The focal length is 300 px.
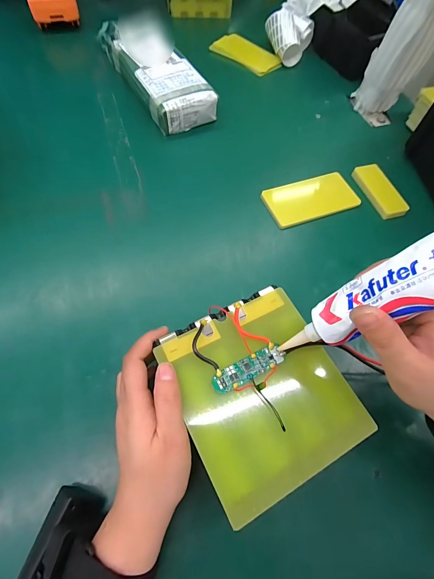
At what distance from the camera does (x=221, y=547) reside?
0.256 meters

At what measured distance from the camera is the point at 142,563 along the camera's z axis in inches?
7.86

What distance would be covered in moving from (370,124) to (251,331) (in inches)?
19.85

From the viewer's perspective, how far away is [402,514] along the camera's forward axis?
27.4 centimetres

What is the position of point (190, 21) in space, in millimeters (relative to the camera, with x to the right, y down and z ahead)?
(-62, -616, 681)

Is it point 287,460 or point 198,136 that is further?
point 198,136

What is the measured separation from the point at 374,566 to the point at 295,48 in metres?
0.789

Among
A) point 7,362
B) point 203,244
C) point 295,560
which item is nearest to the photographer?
point 295,560

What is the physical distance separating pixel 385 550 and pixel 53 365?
1.176 feet

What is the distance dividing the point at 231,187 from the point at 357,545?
1.475 feet

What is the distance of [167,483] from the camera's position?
0.210 metres

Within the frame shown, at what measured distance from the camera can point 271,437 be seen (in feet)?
0.760

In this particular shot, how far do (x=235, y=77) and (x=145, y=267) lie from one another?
455mm

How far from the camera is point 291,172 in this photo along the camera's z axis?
47.9 cm

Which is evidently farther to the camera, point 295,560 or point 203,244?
point 203,244

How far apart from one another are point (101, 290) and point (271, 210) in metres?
0.255

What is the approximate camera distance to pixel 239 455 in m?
0.225

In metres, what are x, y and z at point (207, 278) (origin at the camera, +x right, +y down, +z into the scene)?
(-0.012, -0.014, 0.371)

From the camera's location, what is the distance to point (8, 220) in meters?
0.399

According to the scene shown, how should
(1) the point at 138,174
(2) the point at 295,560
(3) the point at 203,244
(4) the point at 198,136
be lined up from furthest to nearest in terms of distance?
1. (4) the point at 198,136
2. (1) the point at 138,174
3. (3) the point at 203,244
4. (2) the point at 295,560

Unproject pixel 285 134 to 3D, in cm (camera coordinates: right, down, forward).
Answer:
(11.9, -26.9, 51.5)

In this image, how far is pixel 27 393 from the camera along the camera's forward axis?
300mm

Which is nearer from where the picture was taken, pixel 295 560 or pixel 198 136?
pixel 295 560
